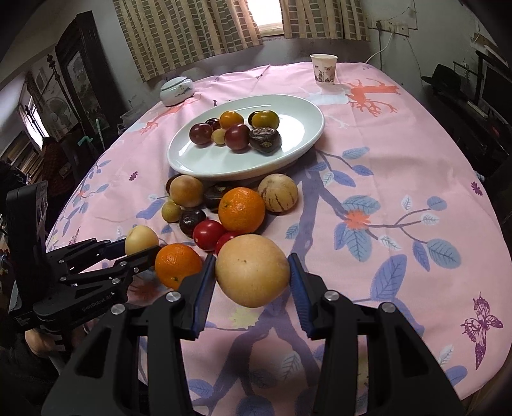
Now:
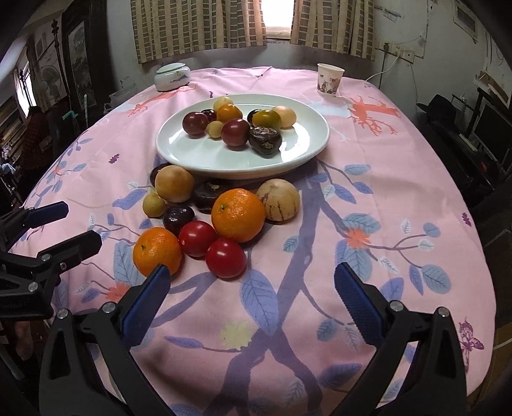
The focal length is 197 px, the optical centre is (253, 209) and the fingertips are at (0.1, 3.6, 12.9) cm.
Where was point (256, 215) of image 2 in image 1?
[255, 208]
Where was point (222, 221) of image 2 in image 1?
[226, 217]
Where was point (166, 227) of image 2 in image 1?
[182, 229]
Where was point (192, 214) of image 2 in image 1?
[203, 215]
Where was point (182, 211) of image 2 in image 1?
[195, 213]
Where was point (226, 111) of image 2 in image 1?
[227, 118]
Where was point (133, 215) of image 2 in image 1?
[155, 223]
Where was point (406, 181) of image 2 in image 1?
[407, 157]
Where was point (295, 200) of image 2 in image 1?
[291, 191]
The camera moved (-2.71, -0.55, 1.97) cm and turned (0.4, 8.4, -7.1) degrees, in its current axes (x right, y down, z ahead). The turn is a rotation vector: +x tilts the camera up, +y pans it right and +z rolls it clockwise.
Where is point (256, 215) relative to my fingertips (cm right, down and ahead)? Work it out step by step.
Same point in image 1: (255, 208)
Lens distortion: small
Without the rotation = (255, 208) rotated by (-0.4, -8.4, 7.1) degrees = (226, 208)
Parallax in x = 226 - 256 = -30 px
Pixels from centre = 226 - 253 = -27 px
Depth = (focal length * move right - pixels from centre * move ahead) / parallax = (197 * (-2.71) - (-27) * 1.97) / (-30) = (-533.87 - (-53.19)) / (-30) = -480.68 / (-30) = 16.0 cm
Right of the camera = (x - centre x) * depth / focal length = (256 - 253) * 16.0 / 197 = 0.2 cm
Down from the camera = (y - centre y) * depth / focal length = (215 - 209) * 16.0 / 197 = 0.5 cm
From the fingertips = (right, down, depth) - fingertips = (0.2, 0.5, 16.0) - (0.1, 3.6, 12.9) = (0.1, -3.1, 3.1) cm
Between the fingers? no
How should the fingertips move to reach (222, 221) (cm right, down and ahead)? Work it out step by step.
Same point in image 1: (226, 217)
Lens distortion: small
Without the rotation = (226, 217) rotated by (-0.4, -8.4, 7.1) degrees = (195, 213)
Parallax in x = 195 - 222 = -27 px
Pixels from centre = 195 - 253 = -58 px
Depth = (focal length * move right - pixels from centre * move ahead) / parallax = (197 * (-2.71) - (-58) * 1.97) / (-27) = (-533.87 - (-114.26)) / (-27) = -419.61 / (-27) = 15.5 cm
Right of the camera = (x - centre x) * depth / focal length = (222 - 253) * 15.5 / 197 = -2.4 cm
Down from the camera = (y - centre y) * depth / focal length = (221 - 209) * 15.5 / 197 = 0.9 cm
From the fingertips = (right, down, depth) - fingertips = (-2.4, 0.9, 15.5) - (0.1, 3.6, 12.9) = (-2.5, -2.7, 2.6) cm
Between the fingers? no
